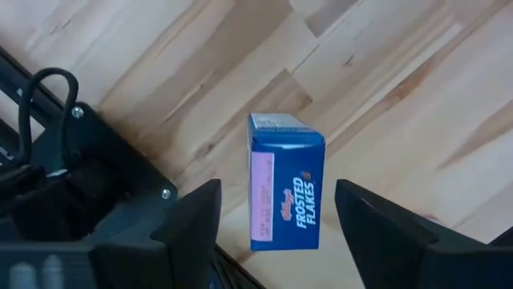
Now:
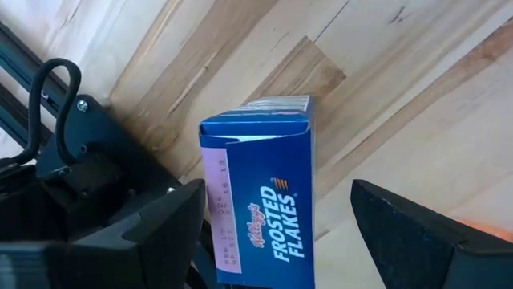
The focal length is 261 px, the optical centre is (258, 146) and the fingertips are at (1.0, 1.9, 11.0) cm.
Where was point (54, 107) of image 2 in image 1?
[37, 110]
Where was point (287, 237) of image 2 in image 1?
[306, 210]
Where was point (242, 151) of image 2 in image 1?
[284, 155]
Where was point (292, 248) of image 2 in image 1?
[309, 218]
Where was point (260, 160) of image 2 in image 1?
[295, 161]
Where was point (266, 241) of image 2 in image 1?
[292, 215]
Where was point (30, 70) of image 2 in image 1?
[8, 72]
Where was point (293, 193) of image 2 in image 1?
[313, 181]
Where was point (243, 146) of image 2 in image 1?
[285, 152]
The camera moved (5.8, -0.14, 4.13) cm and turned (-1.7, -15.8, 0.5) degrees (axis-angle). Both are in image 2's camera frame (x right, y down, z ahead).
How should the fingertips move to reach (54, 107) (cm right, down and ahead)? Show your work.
Same point in image 1: (37, 110)
Lens distortion: small
With the camera's turn undone = (37, 110) rotated by (1.7, 15.8, -0.5) degrees = (138, 110)
Shift in x = 138 - 54 = 84 px
Pixels from centre = 138 - 258 = -120 px
Depth = (focal length × move right - pixels from centre × move ahead) / shift = (261 × 5.8 - (-120) × 4.13) / 84 = (1513.8 - (-495.6)) / 84 = 2009.4 / 84 = 23.9 cm
Right of the camera ≈ -18.9 cm
Down from the camera ≈ -3.6 cm
From the fingertips = (right, down, depth) - fingertips = (-18.9, -3.6, 23.9) - (1.0, 1.9, 11.0) = (-19.9, -5.5, 12.9) cm
Would closing now pinch that exact spot? no
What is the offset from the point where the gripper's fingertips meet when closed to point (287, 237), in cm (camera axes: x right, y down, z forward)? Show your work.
Same point in image 1: (306, 210)
Lens distortion: small
With the camera's turn undone = (306, 210) rotated by (1.7, 15.8, -0.5) degrees = (386, 207)
Shift in x = 386 - 287 = 99 px
Pixels from centre = 386 - 258 = 128 px
Depth = (focal length × move right - pixels from centre × move ahead) / shift = (261 × 5.8 - 128 × 4.13) / 99 = (1513.8 - 528.64) / 99 = 985.16 / 99 = 10.0 cm
Right of the camera = (x - centre x) × depth / focal length = (287 - 258) × 10.0 / 261 = 1.1 cm
Down from the camera = (y - centre y) × depth / focal length = (237 - 146) × 10.0 / 261 = 3.5 cm
From the fingertips = (right, down, depth) - fingertips = (1.1, 3.5, 10.0) - (1.0, 1.9, 11.0) = (0.1, 1.6, -1.0) cm
Would closing now pinch that exact spot? maybe
